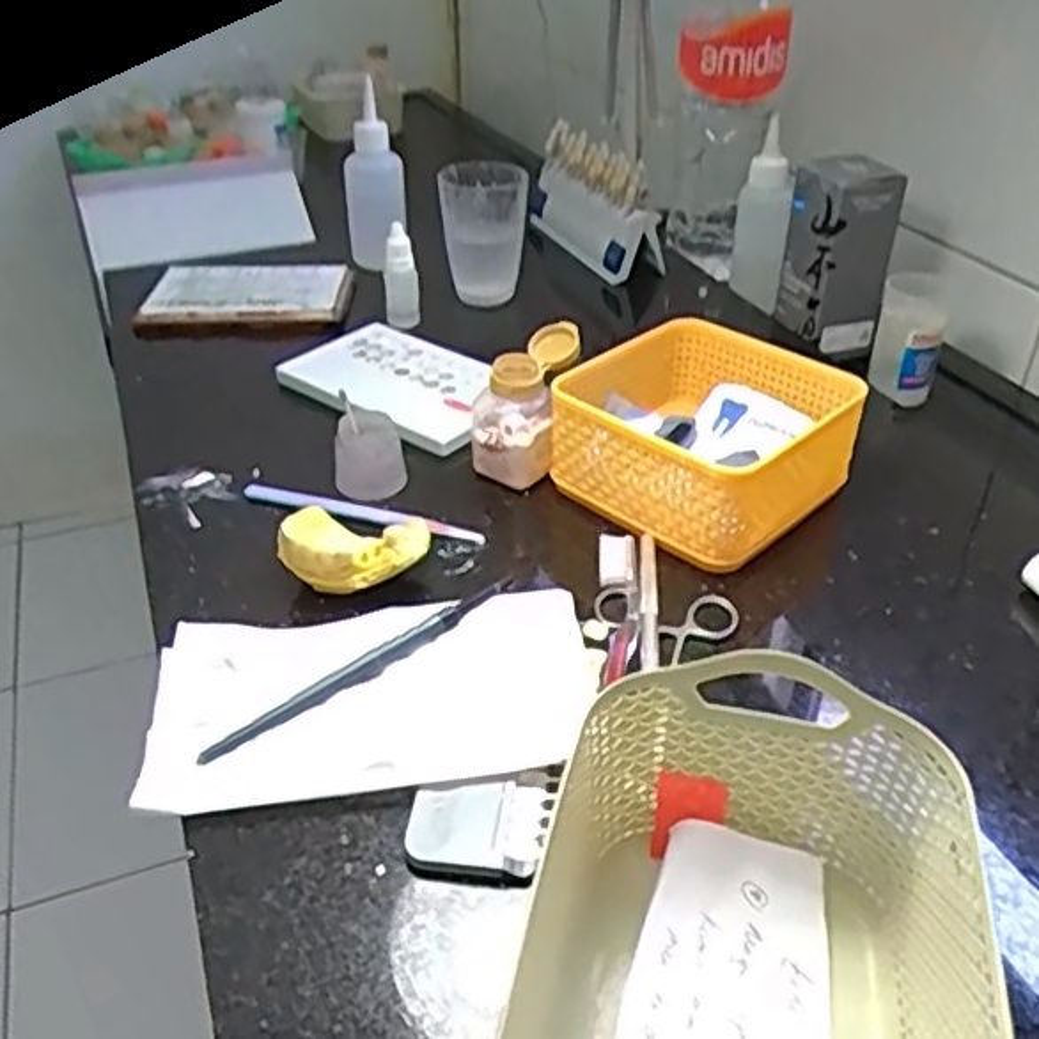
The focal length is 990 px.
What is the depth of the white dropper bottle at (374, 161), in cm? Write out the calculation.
Edge pixels: (367, 73), (378, 272)
True span across the line of sight ≈ 15.9 cm
Span in the image = √((378 − 367)² + (272 − 73)²) = 199 px
Distance = focal length × true span ÷ span in the image = 990 × 15.9 ÷ 199 = 79.1 cm
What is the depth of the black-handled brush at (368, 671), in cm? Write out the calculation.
Edge pixels: (198, 763), (507, 584)
True span across the line of sight ≈ 16.1 cm
Span in the image = √((507 − 198)² + (763 − 584)²) = 357 px
Distance = focal length × true span ÷ span in the image = 990 × 16.1 ÷ 357 = 44.6 cm
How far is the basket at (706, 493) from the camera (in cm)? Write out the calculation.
Edge pixels: (552, 382), (842, 488)
True span across the line of sight ≈ 17.2 cm
Span in the image = √((842 − 552)² + (488 − 382)²) = 309 px
Distance = focal length × true span ÷ span in the image = 990 × 17.2 ÷ 309 = 55.1 cm
